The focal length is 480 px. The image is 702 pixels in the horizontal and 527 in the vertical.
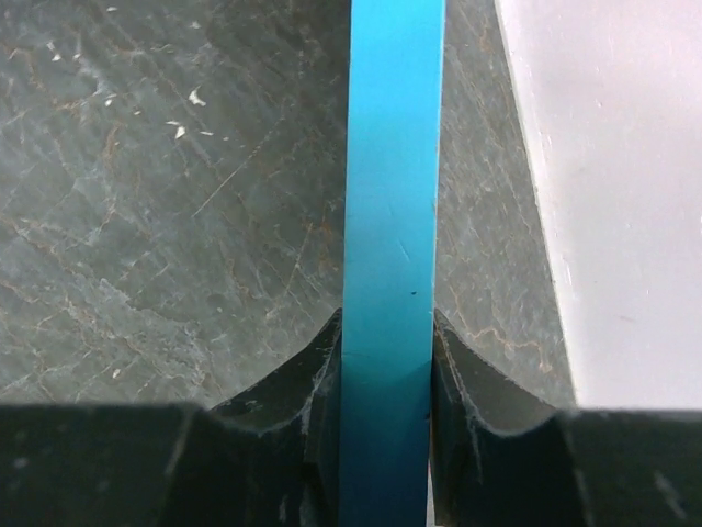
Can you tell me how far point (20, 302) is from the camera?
277mm

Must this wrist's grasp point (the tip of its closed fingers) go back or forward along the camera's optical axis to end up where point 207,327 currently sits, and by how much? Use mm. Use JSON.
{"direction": "forward", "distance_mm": 193}

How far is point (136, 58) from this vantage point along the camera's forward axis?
298 mm

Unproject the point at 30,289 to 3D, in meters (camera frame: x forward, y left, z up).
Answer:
(0.279, 0.178, -0.014)

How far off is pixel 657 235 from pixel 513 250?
0.162 meters

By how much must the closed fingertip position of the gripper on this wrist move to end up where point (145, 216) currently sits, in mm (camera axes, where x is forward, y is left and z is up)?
(161, 140, 47)

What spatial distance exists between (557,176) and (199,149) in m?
0.434

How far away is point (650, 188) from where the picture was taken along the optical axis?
493 mm

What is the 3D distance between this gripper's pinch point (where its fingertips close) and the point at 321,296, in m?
0.250

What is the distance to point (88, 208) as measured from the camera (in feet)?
0.954

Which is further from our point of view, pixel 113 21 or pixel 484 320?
pixel 484 320

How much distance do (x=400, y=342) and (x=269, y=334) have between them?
285mm

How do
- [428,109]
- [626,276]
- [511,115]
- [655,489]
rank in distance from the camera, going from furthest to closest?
[626,276] > [511,115] > [428,109] > [655,489]

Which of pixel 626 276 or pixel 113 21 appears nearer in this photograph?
pixel 113 21

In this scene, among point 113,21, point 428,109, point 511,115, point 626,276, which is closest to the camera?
point 428,109

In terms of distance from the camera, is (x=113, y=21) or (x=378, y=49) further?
(x=113, y=21)

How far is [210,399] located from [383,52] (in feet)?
1.009

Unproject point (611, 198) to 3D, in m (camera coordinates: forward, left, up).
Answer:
(0.531, -0.307, 0.077)

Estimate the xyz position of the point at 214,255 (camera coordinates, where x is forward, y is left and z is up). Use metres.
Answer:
(0.339, 0.094, 0.006)

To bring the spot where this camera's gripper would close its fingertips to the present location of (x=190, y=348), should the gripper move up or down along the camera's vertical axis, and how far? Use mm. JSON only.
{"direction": "down", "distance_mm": 41}

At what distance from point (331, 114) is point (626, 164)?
0.342 m

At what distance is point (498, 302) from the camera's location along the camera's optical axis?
550mm

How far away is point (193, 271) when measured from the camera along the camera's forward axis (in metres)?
0.331

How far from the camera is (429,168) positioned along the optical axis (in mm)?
94

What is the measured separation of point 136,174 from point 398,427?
0.265 meters

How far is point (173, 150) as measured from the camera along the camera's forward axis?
0.316m

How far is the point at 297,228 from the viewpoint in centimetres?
37.6
